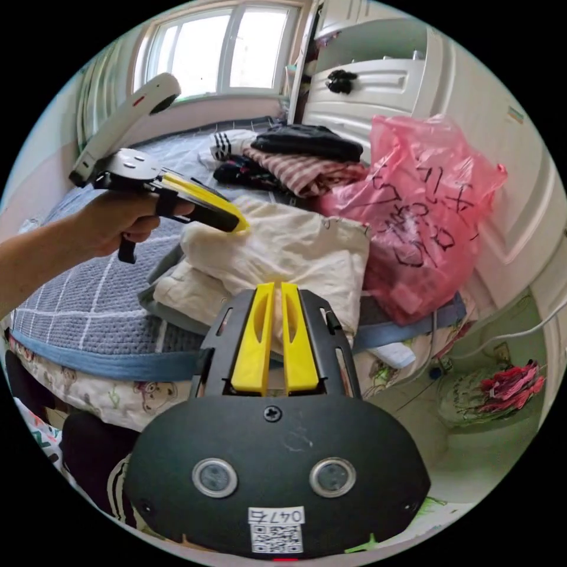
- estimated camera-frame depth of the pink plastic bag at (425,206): 9 in.
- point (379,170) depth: 11 in.
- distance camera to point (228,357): 3 in.
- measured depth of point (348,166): 15 in.
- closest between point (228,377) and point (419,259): Point (228,377).
